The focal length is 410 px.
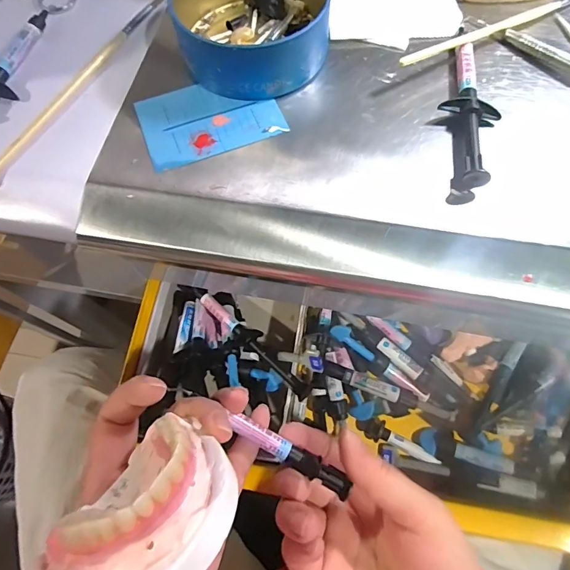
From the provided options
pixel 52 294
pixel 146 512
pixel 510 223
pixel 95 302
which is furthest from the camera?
pixel 95 302

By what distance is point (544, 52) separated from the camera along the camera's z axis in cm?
24.7

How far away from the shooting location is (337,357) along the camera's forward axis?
14.40 inches

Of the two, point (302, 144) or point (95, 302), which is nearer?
point (302, 144)

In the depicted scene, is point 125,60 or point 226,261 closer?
point 226,261

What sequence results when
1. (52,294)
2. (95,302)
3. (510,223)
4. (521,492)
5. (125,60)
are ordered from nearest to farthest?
(510,223)
(125,60)
(521,492)
(52,294)
(95,302)

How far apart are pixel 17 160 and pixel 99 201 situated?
59 mm

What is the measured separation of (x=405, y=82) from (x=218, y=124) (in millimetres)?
122

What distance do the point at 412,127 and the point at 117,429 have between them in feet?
0.766

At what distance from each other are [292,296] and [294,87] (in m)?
0.196

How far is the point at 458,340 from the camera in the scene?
355 millimetres

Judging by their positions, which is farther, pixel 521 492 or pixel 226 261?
pixel 521 492

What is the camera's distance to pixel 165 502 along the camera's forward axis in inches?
6.08

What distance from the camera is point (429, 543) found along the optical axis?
0.685 feet

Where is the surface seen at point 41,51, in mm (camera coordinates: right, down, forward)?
(-170, -163, 272)

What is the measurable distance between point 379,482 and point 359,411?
142 mm

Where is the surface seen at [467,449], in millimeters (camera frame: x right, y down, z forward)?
(146, 129, 343)

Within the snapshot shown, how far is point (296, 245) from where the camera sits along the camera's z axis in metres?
0.221

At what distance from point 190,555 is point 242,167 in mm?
179

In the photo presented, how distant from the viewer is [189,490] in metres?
0.167

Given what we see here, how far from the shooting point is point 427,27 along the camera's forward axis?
0.265m

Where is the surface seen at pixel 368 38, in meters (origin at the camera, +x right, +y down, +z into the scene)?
(0.056, -0.167, 0.263)

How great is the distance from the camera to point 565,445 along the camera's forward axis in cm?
34.5
